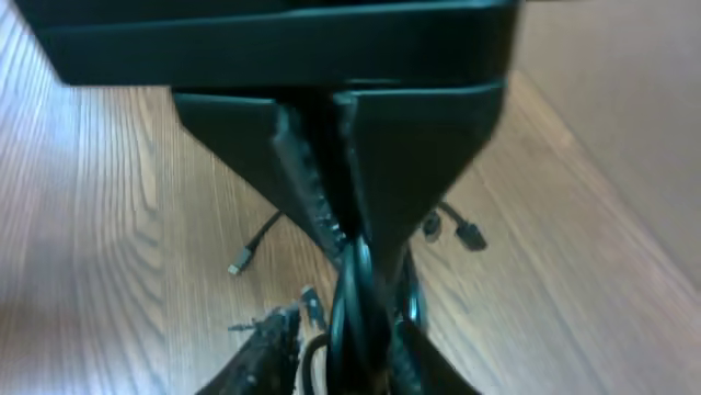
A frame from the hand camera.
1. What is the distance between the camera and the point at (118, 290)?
Approximately 0.336 m.
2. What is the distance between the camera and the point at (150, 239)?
Approximately 0.364 m.
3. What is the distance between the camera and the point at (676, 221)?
Approximately 0.395 m.
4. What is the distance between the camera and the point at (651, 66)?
Approximately 0.389 m.
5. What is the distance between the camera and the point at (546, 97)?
Approximately 0.527 m.
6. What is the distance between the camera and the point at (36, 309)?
Approximately 0.322 m.
